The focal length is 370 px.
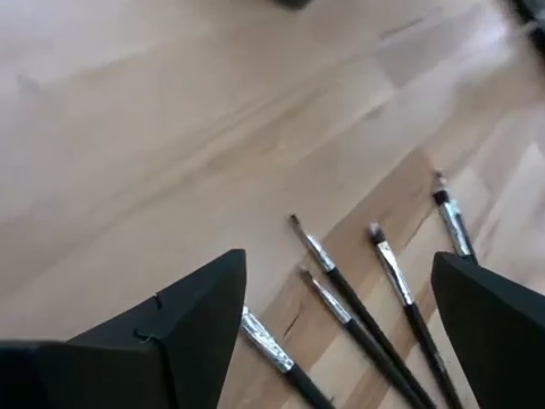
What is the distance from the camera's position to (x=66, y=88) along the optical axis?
171 millimetres

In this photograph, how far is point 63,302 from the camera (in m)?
0.14

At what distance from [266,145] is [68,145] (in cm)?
9.8

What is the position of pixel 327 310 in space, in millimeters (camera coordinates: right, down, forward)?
(30, 58, 197)

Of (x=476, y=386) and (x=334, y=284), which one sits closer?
(x=476, y=386)

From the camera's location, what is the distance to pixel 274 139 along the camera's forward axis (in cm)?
21.9

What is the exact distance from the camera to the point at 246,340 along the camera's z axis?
6.78 inches

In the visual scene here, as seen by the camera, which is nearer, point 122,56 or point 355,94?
point 122,56

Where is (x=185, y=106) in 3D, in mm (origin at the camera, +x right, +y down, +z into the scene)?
(-45, -51, 197)

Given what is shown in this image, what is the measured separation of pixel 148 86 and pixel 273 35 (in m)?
0.10

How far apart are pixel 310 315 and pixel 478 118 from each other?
285 mm

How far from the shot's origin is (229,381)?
0.16 m

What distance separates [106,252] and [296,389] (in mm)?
107

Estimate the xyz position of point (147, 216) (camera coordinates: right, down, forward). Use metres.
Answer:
(-0.056, 0.005, 0.170)

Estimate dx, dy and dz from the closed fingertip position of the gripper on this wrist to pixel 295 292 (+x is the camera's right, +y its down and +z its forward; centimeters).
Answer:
(-0.7, 2.6, 8.4)

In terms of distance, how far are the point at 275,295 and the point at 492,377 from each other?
0.403ft

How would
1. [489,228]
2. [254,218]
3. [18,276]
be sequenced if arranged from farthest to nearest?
1. [489,228]
2. [254,218]
3. [18,276]

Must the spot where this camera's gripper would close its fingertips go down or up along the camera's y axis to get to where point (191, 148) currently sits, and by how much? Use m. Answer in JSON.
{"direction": "up", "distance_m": 0.049}

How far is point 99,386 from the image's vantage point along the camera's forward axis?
0.04 m

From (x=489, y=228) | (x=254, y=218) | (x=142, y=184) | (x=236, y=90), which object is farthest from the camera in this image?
(x=489, y=228)

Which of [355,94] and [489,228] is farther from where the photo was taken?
[489,228]

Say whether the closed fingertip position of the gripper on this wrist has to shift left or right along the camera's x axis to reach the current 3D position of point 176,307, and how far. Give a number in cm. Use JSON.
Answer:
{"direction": "left", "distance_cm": 3.8}

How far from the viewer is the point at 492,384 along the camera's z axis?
0.07m

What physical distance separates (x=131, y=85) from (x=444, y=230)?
0.23 meters

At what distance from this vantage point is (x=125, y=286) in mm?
156

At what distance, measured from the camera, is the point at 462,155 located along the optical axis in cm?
31.5

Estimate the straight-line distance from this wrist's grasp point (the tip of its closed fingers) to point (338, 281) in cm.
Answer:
10.1
